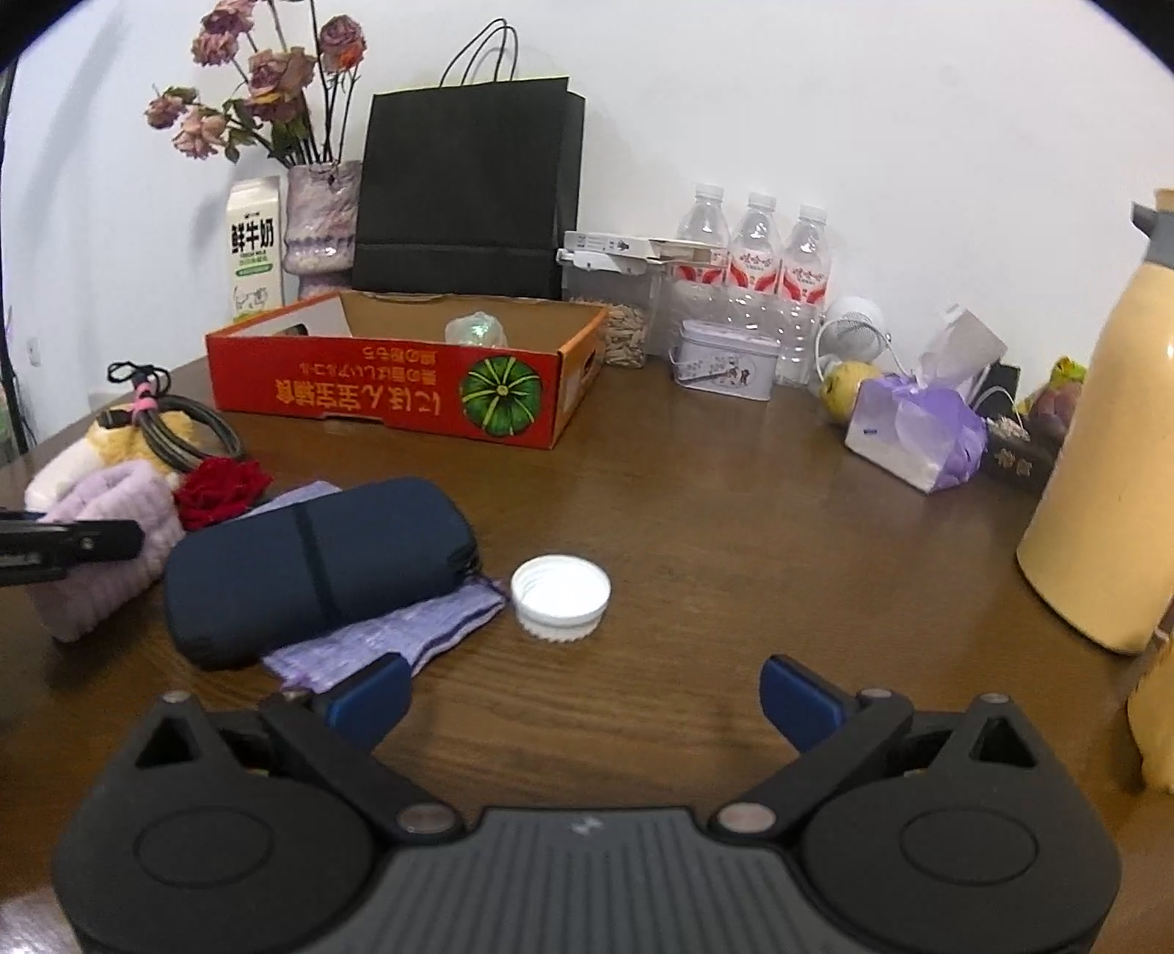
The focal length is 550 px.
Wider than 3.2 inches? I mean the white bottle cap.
no
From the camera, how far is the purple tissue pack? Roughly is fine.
approx. 15 inches
